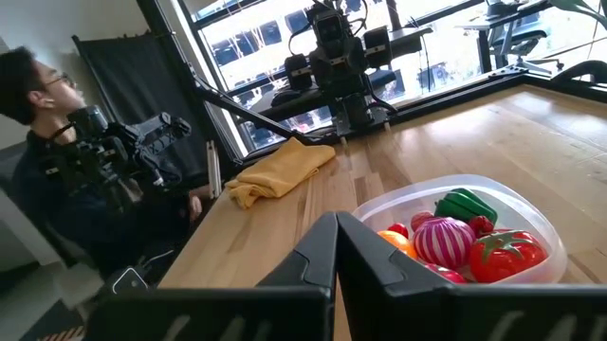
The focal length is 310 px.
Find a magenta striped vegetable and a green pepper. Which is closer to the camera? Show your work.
Magenta striped vegetable: pixel (443, 237), depth ≈ 27.2 cm
Green pepper: pixel (460, 206), depth ≈ 30.9 cm
Compare the depths: 27.2 < 30.9
Answer: magenta striped vegetable
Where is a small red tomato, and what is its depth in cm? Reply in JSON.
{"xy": [396, 227], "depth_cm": 32.8}
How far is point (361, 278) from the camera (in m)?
0.07
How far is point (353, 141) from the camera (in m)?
0.72
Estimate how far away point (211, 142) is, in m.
0.76
